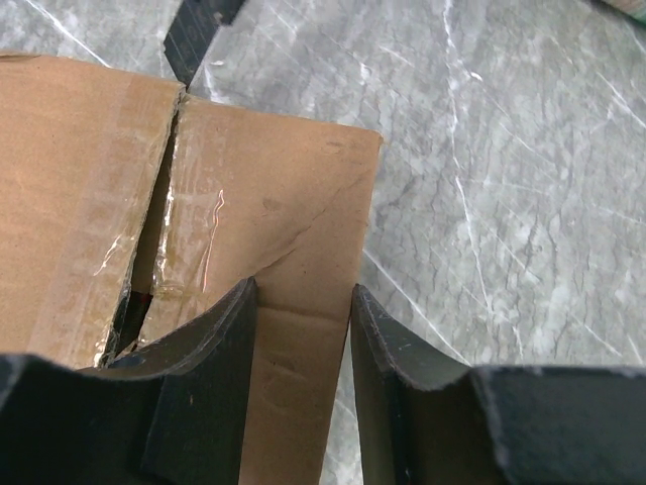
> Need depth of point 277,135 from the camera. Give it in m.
Somewhere near 0.153 meters.
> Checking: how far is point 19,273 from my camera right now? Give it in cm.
13.9 centimeters from the camera.
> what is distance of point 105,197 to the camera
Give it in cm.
14.5 centimeters from the camera.
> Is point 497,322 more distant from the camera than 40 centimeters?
no
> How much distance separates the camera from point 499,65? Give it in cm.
About 29.4 centimeters.
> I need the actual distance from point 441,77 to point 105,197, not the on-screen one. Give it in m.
They're about 0.244 meters apart.
